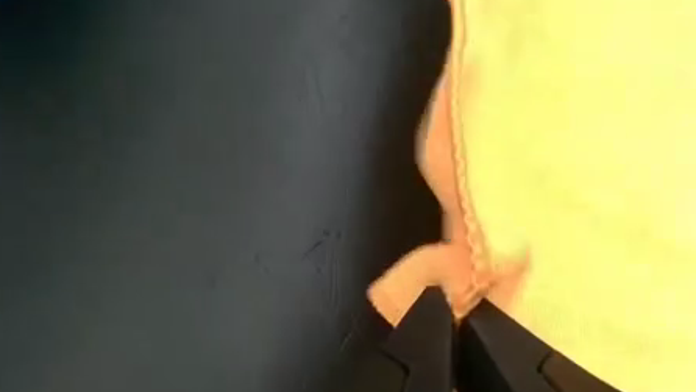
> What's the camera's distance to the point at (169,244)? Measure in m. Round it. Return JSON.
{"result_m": 0.23}
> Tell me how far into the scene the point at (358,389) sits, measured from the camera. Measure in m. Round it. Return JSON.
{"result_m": 0.06}
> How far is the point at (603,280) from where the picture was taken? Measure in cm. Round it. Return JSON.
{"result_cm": 23}
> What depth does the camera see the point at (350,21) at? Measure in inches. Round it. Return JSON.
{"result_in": 11}
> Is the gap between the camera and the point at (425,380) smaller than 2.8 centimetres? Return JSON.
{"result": false}
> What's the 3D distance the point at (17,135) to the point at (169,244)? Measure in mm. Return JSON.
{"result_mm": 85}
